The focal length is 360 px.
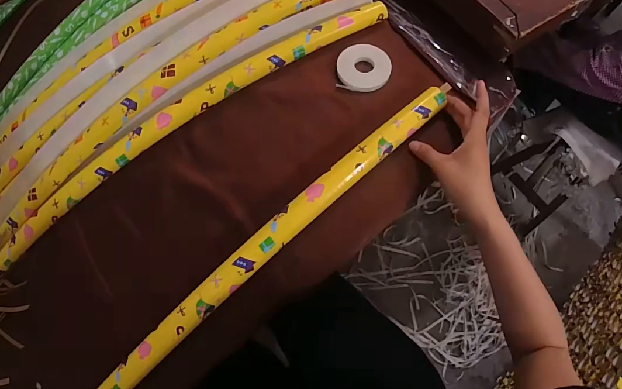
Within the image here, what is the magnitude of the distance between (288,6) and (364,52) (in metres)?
0.119

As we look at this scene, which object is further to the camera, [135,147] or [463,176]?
[135,147]

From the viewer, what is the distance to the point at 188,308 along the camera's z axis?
35.0 cm

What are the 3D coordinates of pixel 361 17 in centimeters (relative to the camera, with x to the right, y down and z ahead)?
(5.8, -24.0, 44.2)

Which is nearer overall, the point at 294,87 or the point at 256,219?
the point at 256,219

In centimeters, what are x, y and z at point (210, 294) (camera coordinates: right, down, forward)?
(-10.8, 10.1, 35.5)

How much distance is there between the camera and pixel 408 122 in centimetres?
39.5

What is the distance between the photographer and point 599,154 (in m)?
0.673

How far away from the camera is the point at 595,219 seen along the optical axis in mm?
1130

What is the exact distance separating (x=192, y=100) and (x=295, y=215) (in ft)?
0.635

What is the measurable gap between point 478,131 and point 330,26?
23.5 cm

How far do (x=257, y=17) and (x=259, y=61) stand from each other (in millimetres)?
59

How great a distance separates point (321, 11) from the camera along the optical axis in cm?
43.7

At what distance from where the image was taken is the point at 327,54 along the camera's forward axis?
0.450 metres

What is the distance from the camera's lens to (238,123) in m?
0.432

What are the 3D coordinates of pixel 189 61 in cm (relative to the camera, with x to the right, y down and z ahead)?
(-15.8, -16.1, 40.9)

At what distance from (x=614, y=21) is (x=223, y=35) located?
7.816 ft

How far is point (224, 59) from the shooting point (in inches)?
16.43

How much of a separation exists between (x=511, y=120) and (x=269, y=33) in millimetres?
1203

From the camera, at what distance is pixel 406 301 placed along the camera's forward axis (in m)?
1.098
